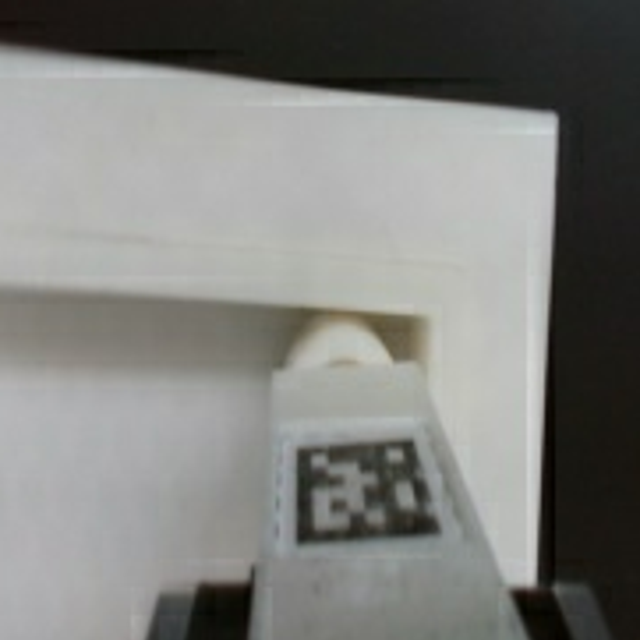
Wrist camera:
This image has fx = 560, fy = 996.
[request] From the camera, how far is the large white panel @ 146,185?
[reply] 122 millimeters
[request] I need to know if the spot at pixel 160,507 is closer than 100 millimeters to the camera. (Y/N)
[reply] N
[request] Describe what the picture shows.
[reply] A blurry close-up shows a white object with a raised border against a dark background, with a rounded off-white piece near its inner corner and a grey part bearing a square code in front.
[request] how far away is the spot at pixel 153,454 from the camera in this shot
[reply] 155 millimeters
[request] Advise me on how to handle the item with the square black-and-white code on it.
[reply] Keep the code clean and uncovered.
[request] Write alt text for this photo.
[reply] A grey piece with a square black-and-white code points into the corner of a white recessed surface.
